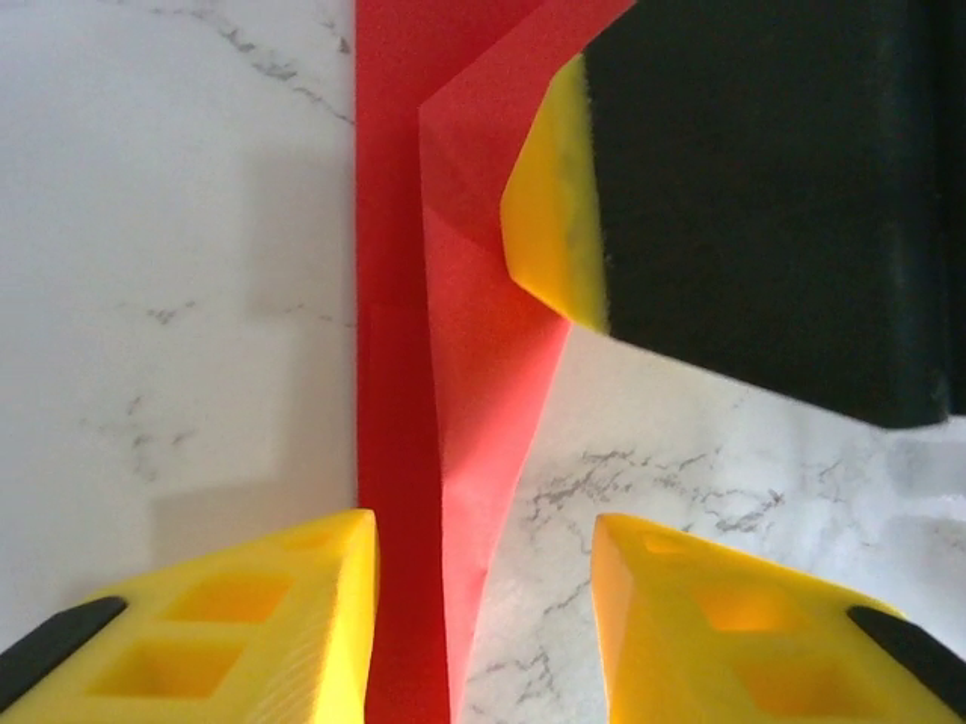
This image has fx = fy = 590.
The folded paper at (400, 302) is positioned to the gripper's left.
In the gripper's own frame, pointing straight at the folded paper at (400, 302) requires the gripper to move up.
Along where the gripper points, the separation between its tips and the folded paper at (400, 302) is 3cm.
